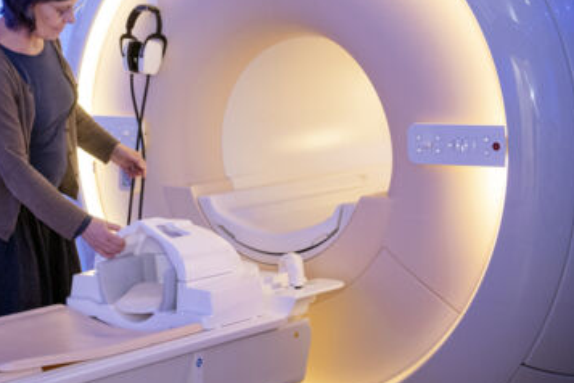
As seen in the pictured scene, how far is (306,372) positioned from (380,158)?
3.05ft

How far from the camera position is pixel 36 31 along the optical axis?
282 cm

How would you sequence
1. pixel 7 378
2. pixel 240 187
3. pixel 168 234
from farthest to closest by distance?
pixel 240 187 → pixel 168 234 → pixel 7 378

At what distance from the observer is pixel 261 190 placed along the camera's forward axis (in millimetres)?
3509

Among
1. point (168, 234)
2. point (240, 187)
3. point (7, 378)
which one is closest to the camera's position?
point (7, 378)

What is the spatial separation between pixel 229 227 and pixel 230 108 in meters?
0.38

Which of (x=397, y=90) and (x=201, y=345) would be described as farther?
(x=397, y=90)

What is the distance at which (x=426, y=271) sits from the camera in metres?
3.00

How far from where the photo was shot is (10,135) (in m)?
2.74

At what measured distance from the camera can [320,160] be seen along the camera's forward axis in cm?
375

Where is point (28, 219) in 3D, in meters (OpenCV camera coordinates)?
(-0.61, 0.07, 2.95)

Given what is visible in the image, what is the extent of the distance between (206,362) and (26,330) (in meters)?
0.38

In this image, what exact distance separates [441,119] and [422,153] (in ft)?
0.30

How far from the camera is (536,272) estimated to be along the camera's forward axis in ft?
9.22

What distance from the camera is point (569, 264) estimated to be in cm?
283

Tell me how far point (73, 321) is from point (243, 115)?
110 centimetres

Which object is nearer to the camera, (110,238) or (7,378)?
(7,378)

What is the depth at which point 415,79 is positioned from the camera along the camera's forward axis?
9.69ft

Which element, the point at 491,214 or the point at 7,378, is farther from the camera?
the point at 491,214

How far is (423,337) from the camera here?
9.96ft

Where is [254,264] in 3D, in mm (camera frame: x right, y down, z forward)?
(-76, 171, 2965)

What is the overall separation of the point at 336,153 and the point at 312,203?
11.1 inches

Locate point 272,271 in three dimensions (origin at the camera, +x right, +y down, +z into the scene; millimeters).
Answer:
(-38, 204, 3255)
